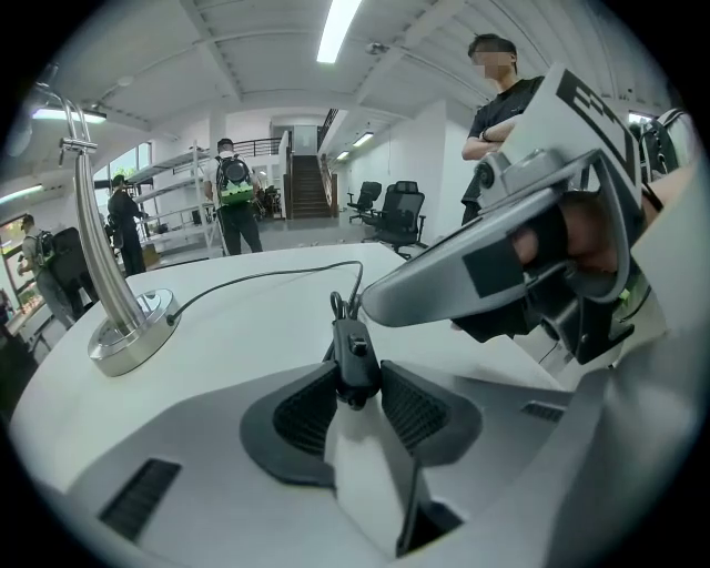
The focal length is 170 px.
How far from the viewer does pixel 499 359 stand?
5.07 inches

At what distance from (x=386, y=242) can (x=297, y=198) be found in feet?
12.120

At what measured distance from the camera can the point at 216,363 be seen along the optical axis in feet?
0.394

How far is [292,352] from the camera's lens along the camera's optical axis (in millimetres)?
144

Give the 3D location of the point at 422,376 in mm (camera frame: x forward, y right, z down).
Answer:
(76, 34, 49)

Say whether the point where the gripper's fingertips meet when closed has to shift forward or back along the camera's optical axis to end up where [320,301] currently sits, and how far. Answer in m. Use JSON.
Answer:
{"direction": "forward", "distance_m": 0.106}

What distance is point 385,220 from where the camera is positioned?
234.3 centimetres

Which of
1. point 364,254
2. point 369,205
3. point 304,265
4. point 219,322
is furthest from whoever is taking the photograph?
point 369,205

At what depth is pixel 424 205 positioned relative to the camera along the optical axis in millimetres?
2739

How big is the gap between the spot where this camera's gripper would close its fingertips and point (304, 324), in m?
0.094

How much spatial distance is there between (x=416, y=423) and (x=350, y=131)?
4.919 meters

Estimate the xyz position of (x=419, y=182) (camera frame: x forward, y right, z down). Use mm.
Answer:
(2689, 1154, -1809)

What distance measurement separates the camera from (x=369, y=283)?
0.262 m

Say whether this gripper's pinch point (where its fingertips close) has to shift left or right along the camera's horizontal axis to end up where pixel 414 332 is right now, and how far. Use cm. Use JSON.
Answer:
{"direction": "right", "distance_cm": 5.4}

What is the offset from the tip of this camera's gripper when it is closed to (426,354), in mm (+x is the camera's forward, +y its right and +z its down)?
(34, 58, 16)

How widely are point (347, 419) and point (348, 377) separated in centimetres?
3.9

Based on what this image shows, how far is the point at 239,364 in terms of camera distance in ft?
0.409

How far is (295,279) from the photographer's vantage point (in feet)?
0.876

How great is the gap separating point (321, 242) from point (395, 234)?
4.843 ft

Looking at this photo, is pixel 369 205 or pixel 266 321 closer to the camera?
pixel 266 321

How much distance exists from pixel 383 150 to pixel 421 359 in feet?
15.085

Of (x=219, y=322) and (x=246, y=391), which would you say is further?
(x=219, y=322)

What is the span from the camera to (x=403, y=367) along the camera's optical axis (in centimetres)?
8.9

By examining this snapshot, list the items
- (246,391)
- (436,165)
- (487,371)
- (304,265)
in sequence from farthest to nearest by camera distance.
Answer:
(436,165) → (304,265) → (487,371) → (246,391)

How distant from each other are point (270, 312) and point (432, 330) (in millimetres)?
192

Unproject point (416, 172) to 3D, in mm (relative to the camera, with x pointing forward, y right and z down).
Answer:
(2683, 1110, -2021)

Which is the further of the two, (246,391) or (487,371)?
(487,371)
